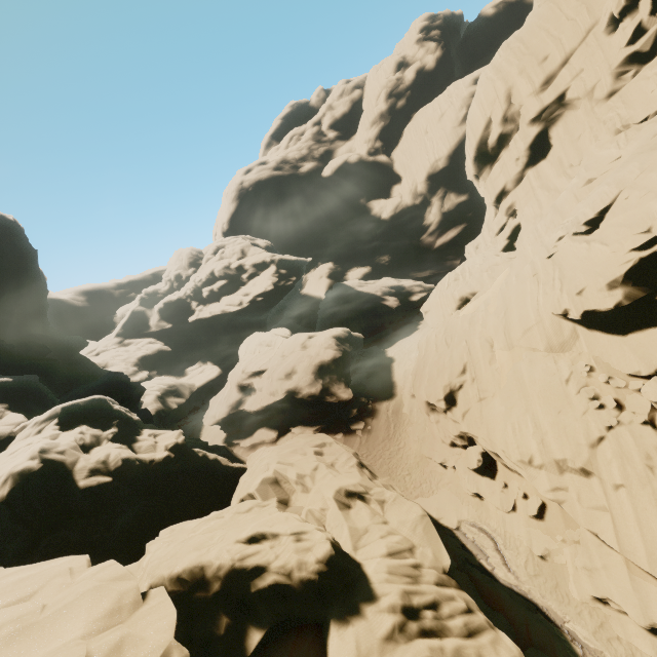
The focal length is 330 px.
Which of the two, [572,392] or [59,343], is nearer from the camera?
[572,392]

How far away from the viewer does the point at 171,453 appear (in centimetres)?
1681

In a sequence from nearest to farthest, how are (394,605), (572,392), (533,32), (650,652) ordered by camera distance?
(394,605), (650,652), (572,392), (533,32)

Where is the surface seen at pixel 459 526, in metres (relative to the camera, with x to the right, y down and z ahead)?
(6.51, 9.82, 16.33)

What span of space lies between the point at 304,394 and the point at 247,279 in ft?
103

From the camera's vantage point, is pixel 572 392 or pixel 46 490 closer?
pixel 46 490

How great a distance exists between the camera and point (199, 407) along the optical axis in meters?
47.0

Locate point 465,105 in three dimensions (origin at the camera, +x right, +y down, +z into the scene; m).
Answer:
(28.37, -46.22, 68.00)

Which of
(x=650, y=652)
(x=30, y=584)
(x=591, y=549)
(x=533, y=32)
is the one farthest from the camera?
(x=533, y=32)

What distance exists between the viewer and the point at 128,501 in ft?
47.5

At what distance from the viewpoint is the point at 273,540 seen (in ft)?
35.1

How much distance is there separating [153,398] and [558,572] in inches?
1627

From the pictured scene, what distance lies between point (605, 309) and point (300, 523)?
49.6 feet

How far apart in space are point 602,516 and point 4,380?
31.3m

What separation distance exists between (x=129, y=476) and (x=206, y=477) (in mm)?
4786

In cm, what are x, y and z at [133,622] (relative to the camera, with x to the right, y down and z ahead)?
(-415, 627, 700)

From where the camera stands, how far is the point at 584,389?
47.0 feet

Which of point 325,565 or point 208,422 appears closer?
point 325,565

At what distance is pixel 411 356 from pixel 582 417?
21285 mm

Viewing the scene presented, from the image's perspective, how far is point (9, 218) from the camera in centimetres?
3838

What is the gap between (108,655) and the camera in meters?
6.11

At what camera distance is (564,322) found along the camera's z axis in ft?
54.3

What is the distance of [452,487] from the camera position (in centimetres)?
1856
